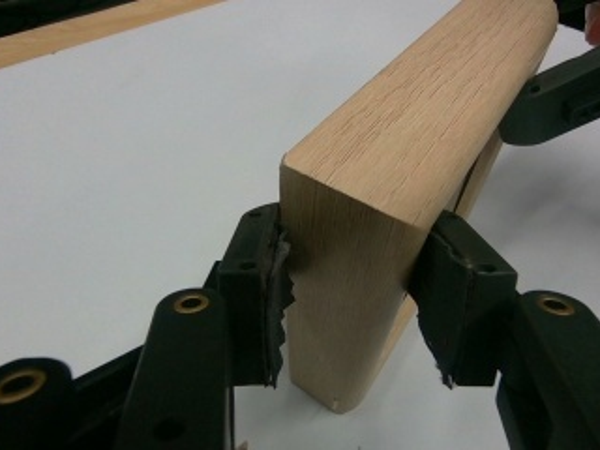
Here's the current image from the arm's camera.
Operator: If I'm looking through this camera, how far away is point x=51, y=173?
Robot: 24 cm
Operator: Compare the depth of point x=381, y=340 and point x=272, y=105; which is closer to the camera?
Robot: point x=381, y=340
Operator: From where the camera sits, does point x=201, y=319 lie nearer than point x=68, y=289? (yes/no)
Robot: yes
